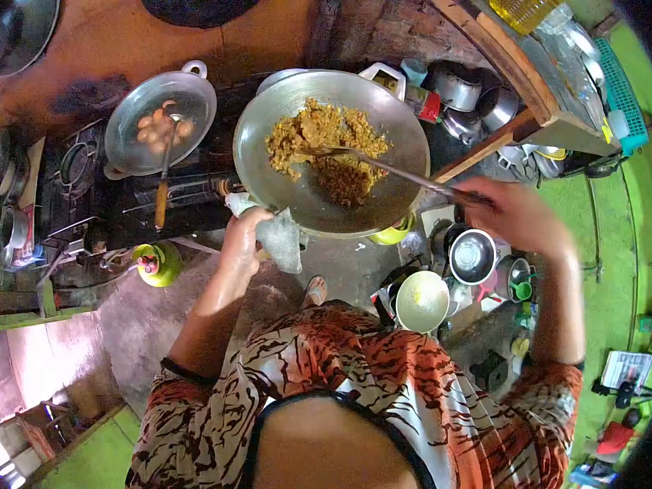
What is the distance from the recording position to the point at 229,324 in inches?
13.97

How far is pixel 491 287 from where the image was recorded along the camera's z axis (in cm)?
163.0

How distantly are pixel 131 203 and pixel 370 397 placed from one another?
802 mm

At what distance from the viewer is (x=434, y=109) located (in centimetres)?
76.3

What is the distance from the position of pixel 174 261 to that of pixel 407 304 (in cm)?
133.5

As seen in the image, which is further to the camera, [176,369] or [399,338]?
[176,369]

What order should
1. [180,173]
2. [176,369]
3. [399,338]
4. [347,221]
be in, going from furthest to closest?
1. [180,173]
2. [347,221]
3. [176,369]
4. [399,338]

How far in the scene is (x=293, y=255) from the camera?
14.41 inches

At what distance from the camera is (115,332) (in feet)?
3.537

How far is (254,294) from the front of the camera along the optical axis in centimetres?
130.7

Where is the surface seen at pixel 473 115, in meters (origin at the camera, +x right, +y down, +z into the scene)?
(0.702, -0.594, 0.913)

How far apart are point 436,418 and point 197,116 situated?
807 mm

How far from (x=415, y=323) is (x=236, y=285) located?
129.6 centimetres

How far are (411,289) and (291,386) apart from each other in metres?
1.268

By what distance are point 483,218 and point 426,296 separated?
1.205 metres

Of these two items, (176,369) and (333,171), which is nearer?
(176,369)

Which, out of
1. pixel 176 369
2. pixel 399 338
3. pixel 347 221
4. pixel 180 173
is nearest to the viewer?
pixel 399 338

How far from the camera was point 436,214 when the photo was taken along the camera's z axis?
1646 millimetres

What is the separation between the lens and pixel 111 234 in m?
0.630

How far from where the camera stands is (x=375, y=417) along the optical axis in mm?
172

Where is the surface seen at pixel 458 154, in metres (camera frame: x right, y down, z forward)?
(0.615, -0.407, 0.987)

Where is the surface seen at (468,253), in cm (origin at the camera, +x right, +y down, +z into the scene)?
(89.1, 6.2, 138.2)

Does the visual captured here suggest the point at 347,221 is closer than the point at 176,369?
No
